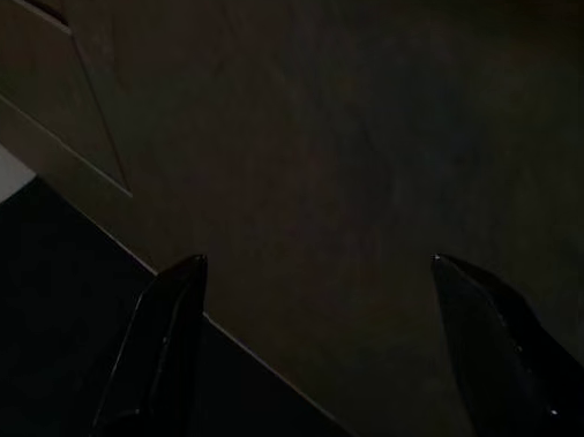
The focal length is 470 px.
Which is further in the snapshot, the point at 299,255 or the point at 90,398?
the point at 299,255

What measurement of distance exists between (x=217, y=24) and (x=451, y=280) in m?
0.234

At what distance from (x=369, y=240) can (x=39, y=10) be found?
1.170 ft

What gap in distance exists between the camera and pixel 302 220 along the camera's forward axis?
372mm

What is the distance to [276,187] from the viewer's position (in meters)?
0.362

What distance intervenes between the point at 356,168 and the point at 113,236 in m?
0.603

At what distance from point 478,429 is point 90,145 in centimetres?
55.5

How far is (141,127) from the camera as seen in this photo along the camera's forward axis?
0.439 m

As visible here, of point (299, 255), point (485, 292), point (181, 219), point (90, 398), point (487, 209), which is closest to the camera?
point (90, 398)

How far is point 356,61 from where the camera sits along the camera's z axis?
0.775 feet

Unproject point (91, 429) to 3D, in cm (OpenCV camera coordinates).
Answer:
(-2.7, 2.8, 6.3)

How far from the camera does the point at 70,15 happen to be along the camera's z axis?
0.382 m

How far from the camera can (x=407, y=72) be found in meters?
0.220

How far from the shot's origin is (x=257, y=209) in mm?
404

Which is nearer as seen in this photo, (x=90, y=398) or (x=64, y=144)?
(x=90, y=398)

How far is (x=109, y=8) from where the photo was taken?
341 mm

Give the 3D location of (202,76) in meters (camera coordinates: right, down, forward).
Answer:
(-0.063, -0.100, 0.326)

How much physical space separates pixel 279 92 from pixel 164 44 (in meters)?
0.104

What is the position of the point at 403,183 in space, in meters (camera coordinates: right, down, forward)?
(0.065, -0.021, 0.274)

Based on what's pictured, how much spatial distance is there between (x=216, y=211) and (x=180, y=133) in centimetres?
9.1

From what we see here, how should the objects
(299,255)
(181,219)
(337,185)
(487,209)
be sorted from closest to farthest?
1. (487,209)
2. (337,185)
3. (299,255)
4. (181,219)

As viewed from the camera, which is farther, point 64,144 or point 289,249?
point 64,144

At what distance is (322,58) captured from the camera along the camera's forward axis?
9.76 inches
